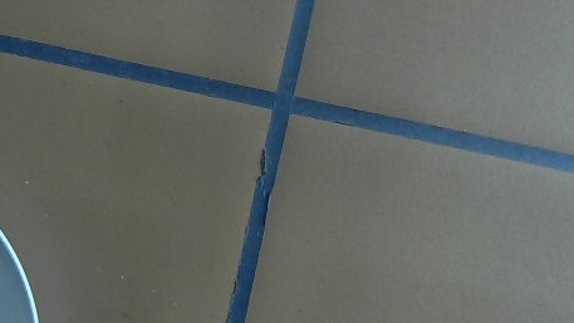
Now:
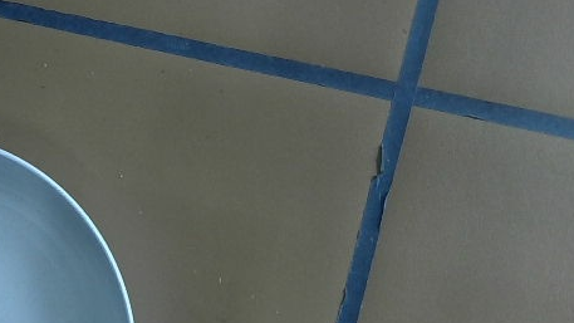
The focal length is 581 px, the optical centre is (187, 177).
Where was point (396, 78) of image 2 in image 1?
[275, 89]
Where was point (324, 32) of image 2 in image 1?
[212, 48]
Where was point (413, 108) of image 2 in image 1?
[291, 116]
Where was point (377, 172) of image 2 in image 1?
[261, 173]
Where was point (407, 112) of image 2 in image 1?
[286, 119]
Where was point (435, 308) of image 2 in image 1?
[315, 294]
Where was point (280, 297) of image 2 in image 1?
[178, 290]
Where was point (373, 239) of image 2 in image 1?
[260, 234]
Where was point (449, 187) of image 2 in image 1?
[323, 185]
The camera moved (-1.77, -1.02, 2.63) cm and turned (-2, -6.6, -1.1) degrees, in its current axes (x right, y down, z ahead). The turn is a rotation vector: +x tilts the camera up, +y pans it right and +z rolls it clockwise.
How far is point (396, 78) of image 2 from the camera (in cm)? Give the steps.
Same point in image 1: (275, 89)
Lens distortion: small
Corrected for the turn = (275, 89) rotated by (2, 6.6, 1.1) degrees = (348, 68)
Shift in x = 348 - 396 = -48 px
Pixels from centre = 348 - 187 = 161 px
Depth = (focal length × move right - pixels from centre × move ahead) / shift = (581 × (-1.77) - 161 × 2.63) / (-48) = (-1028.37 - 423.43) / (-48) = -1451.8 / (-48) = 30.2 cm
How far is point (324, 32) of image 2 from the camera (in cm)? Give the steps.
Same point in image 1: (212, 48)
Lens distortion: small
Corrected for the turn = (212, 48) rotated by (2, 6.6, 1.1) degrees = (283, 26)
Shift in x = 283 - 324 = -41 px
Pixels from centre = 283 - 187 = 96 px
Depth = (focal length × move right - pixels from centre × move ahead) / shift = (581 × (-1.77) - 96 × 2.63) / (-41) = (-1028.37 - 252.48) / (-41) = -1280.85 / (-41) = 31.2 cm
